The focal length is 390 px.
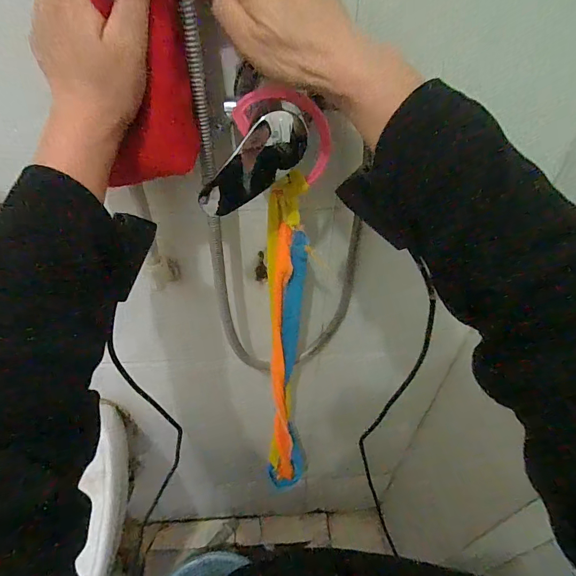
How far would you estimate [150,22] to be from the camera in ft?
0.836

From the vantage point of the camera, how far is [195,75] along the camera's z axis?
0.985 feet

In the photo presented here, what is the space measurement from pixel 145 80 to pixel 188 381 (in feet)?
1.853

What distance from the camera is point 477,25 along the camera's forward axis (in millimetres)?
535

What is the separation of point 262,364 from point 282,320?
0.141m

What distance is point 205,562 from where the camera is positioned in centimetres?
101.0

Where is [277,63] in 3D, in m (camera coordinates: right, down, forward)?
(-0.007, -0.148, 0.254)

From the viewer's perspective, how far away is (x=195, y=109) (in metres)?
0.316

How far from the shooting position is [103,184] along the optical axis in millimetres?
273

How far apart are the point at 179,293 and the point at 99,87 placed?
33.9cm

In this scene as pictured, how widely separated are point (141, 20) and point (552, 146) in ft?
1.516

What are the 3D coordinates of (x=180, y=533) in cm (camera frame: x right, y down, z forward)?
(-35.4, 80.7, 126.7)

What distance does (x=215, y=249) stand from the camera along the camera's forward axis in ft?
1.376

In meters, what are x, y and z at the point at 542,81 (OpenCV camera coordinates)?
(0.305, -0.248, 0.463)

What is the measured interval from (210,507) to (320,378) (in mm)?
787

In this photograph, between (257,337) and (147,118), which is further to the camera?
(257,337)

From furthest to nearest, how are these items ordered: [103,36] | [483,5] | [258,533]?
[258,533]
[483,5]
[103,36]

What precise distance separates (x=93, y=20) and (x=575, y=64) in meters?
0.476

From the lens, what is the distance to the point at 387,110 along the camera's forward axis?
234mm

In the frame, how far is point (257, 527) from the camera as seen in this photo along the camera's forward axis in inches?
48.09

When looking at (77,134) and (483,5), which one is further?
(483,5)

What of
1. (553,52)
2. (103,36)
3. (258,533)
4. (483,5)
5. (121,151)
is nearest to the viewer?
(103,36)

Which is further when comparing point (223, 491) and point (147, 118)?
point (223, 491)
